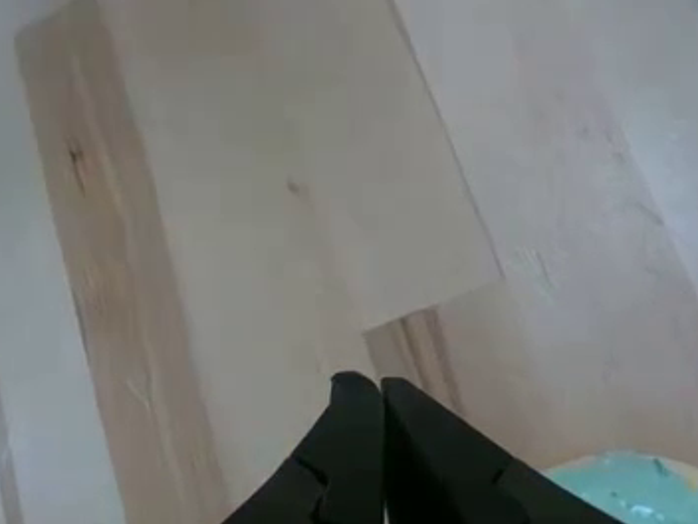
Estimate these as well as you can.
Please identify which of the surface at (x=52, y=34) and the surface at (x=478, y=237) is nearest the camera. Answer: The surface at (x=478, y=237)
Please tell me the depth of the surface at (x=119, y=94) as seen from the camera. (in millimeters) Answer: Approx. 223 mm
Report the depth value at the surface at (x=405, y=18). (in millimeters) Answer: Approx. 203 mm
Estimate, in the real 3D scene, the distance from the surface at (x=52, y=34) to the surface at (x=78, y=276). (in millimeters) Answer: Approx. 92 mm
how far away is the surface at (x=478, y=237) from the surface at (x=32, y=469)
(in millimeters) Answer: Approx. 161 mm
Work out how far the surface at (x=92, y=503) is from the camera's viewpoint. (in millimeters) Answer: Approx. 197 mm
